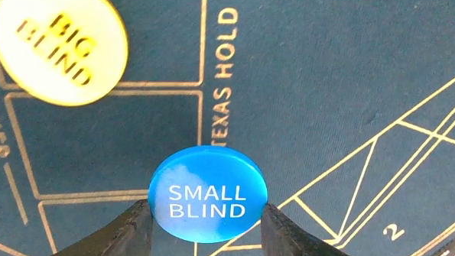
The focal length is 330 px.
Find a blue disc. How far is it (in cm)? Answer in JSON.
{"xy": [206, 194], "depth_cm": 13.7}
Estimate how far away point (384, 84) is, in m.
0.169
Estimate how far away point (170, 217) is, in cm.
14.1
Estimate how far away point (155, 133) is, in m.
0.168
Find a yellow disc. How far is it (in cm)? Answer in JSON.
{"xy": [58, 27], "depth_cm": 12.9}
